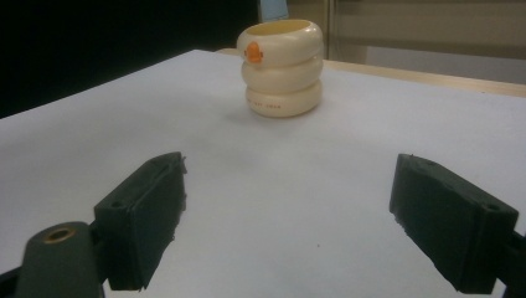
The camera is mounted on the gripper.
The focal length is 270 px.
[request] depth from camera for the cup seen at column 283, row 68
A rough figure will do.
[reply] Approximately 30 cm.
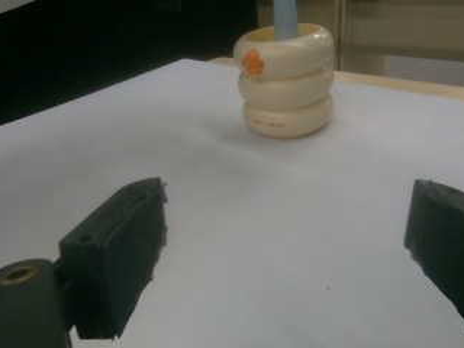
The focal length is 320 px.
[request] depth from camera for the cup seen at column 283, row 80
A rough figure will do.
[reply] Approximately 30 cm.
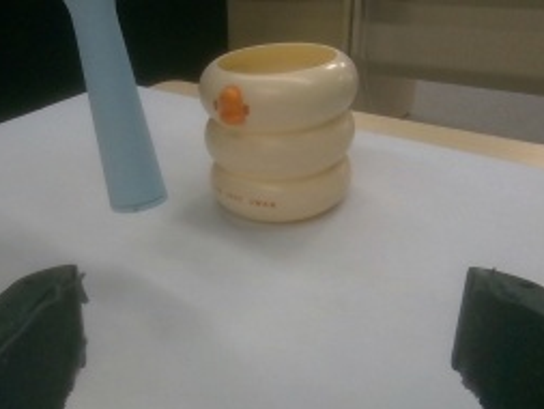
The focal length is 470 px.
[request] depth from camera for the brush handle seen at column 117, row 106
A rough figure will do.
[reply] Approximately 23 cm.
